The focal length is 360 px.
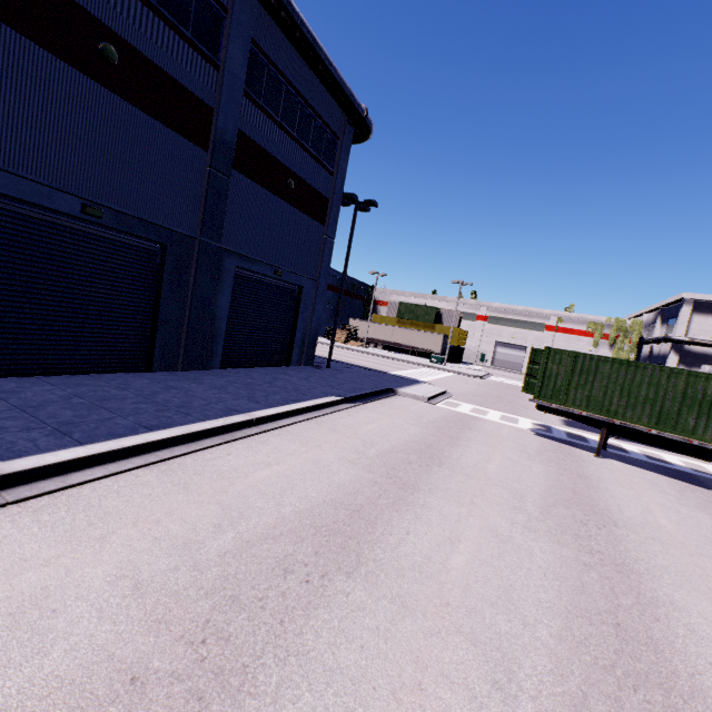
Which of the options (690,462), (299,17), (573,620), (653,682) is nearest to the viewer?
(653,682)

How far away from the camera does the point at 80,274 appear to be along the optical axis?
33.6ft

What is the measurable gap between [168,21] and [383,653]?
15.9 metres

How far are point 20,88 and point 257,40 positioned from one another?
8.87 metres

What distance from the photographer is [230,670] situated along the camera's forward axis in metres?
3.10

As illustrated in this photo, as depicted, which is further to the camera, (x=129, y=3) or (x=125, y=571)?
(x=129, y=3)

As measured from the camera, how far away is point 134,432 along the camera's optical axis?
704cm

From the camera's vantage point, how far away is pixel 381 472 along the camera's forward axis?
26.2ft

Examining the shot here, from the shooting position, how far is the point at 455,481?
825 centimetres

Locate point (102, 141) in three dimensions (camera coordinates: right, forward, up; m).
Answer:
(-6.96, 9.79, 5.89)

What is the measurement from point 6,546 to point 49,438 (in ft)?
8.63

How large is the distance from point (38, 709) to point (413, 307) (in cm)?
5663

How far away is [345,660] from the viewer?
3381mm

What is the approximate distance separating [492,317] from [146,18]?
60.1 m

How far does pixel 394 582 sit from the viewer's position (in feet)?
14.9

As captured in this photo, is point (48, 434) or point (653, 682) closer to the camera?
point (653, 682)

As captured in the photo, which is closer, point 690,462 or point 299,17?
point 299,17

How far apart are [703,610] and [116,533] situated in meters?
8.21

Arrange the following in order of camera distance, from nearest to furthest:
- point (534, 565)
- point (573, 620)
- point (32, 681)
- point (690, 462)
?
point (32, 681)
point (573, 620)
point (534, 565)
point (690, 462)

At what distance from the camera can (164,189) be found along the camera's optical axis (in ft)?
37.9

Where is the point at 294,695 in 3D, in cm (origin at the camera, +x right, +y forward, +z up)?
(-52, 298, -285)

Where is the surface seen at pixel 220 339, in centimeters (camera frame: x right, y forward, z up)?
(-565, 1488, 67)

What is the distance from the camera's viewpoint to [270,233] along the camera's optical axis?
53.2 ft
